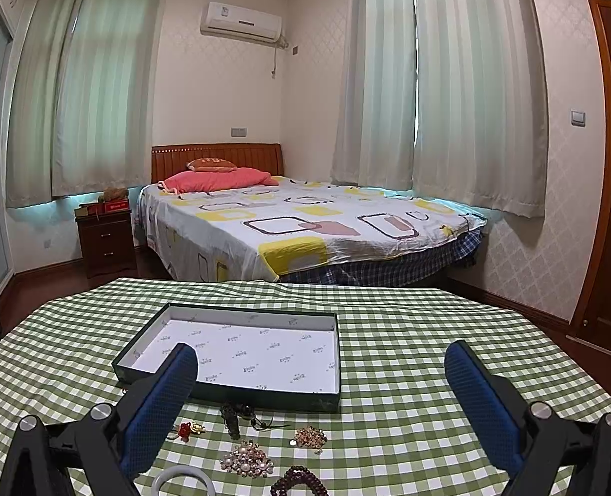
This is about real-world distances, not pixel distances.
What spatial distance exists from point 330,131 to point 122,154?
6.015ft

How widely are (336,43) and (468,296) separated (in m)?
2.39

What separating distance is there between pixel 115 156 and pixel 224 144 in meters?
1.08

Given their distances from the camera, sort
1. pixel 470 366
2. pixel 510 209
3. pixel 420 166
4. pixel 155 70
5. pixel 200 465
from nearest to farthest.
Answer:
pixel 470 366, pixel 200 465, pixel 510 209, pixel 420 166, pixel 155 70

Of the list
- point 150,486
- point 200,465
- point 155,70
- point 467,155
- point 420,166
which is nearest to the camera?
point 150,486

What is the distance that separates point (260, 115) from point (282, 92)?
38.2 cm

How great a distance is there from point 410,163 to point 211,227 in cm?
148.5

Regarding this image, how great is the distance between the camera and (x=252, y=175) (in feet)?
8.28

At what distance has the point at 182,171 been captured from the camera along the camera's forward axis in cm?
256.8

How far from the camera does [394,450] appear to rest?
0.934 feet

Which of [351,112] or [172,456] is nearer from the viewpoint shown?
[172,456]

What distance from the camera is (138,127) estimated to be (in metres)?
2.17

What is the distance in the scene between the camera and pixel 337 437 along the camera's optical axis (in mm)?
312

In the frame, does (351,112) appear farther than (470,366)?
Yes

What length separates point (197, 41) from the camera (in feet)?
7.64

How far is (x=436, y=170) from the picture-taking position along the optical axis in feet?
5.84

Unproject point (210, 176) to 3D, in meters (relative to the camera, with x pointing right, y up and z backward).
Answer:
(-0.760, 0.573, -2.334)

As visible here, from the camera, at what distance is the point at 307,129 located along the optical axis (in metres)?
2.84

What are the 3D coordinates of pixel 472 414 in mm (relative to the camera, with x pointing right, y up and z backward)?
(55, -54, -78)

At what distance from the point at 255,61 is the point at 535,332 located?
10.769 ft

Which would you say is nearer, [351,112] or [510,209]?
[510,209]

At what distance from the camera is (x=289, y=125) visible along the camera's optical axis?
119.94 inches

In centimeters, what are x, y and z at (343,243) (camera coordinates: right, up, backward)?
(12.0, 1.5, -96.4)
